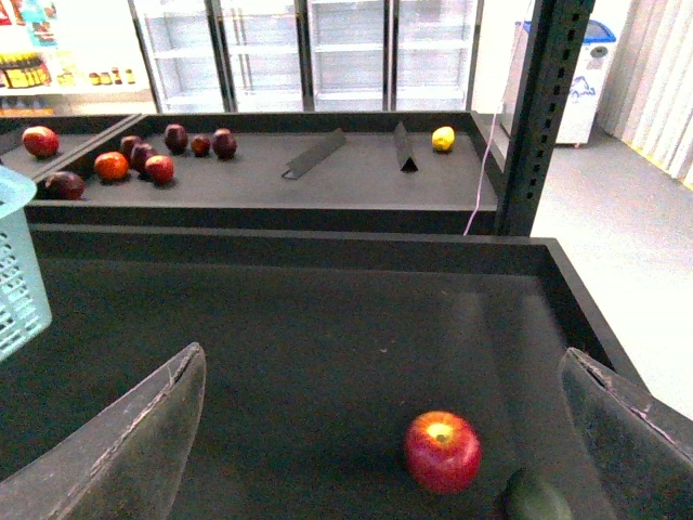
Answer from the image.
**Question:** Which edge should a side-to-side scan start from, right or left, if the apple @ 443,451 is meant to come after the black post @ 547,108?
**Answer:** right

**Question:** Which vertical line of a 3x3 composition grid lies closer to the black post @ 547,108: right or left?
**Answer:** right

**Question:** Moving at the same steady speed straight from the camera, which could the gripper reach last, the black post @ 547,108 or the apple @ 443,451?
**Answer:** the black post

